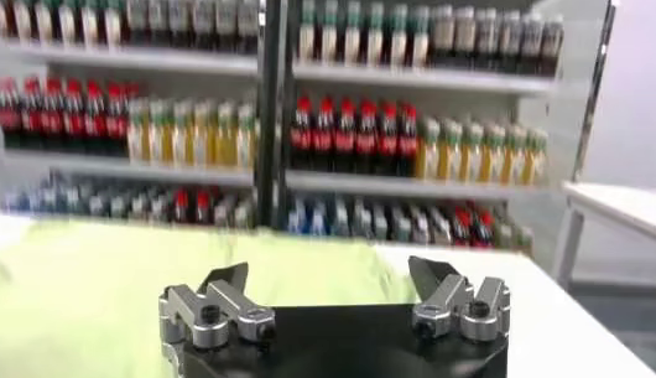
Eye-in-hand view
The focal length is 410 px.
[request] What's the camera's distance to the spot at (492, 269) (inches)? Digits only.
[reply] 18.1
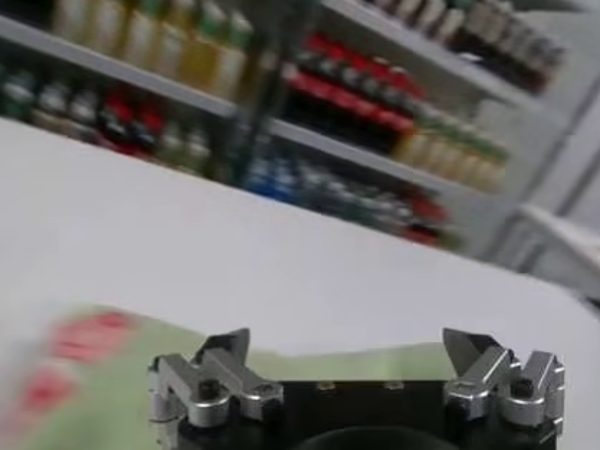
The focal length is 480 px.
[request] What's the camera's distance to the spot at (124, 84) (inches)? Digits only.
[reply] 52.7
